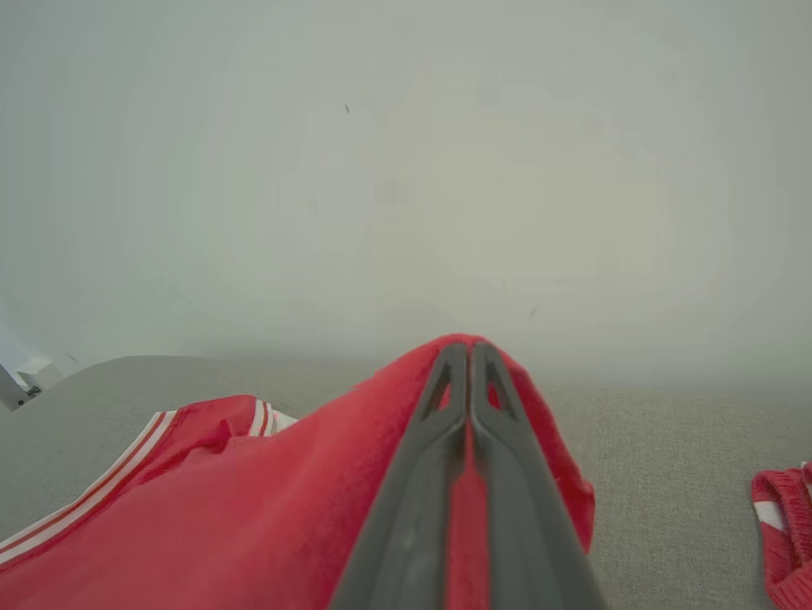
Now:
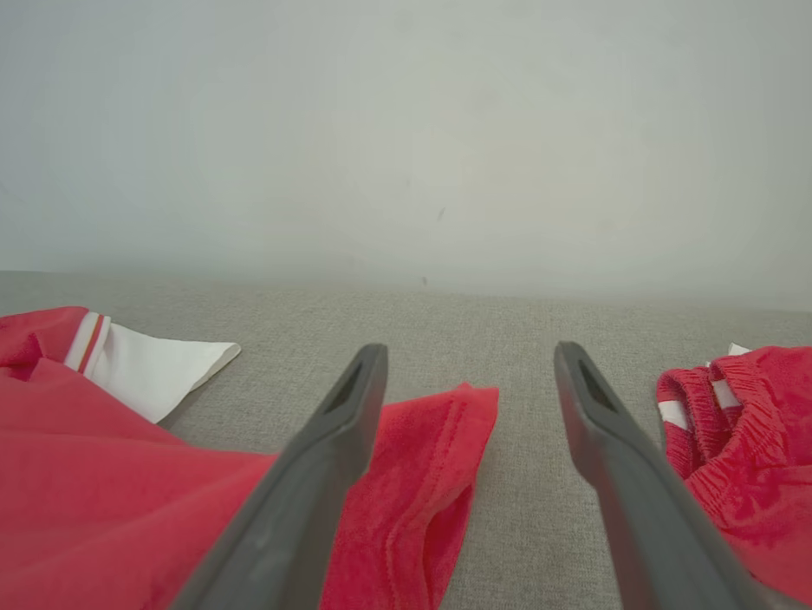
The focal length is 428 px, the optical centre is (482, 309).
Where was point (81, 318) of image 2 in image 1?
[254, 405]
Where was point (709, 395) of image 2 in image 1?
[803, 497]
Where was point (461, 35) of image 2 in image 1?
[553, 163]
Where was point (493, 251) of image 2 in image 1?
[579, 338]
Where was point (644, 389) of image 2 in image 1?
[739, 487]
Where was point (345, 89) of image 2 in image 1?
[454, 208]
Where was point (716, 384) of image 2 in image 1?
[810, 487]
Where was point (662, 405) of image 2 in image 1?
[758, 505]
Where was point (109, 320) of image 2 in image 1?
[270, 407]
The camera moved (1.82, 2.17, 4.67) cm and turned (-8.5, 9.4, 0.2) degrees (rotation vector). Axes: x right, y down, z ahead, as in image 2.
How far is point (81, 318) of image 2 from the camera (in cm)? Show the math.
Same point in image 1: (254, 405)
Lens distortion: too large to triangulate
Depth by eye ≈ 26.4 cm
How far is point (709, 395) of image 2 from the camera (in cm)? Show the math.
Same point in image 1: (803, 497)
Lens distortion: too large to triangulate
Depth by eye ≈ 22.0 cm
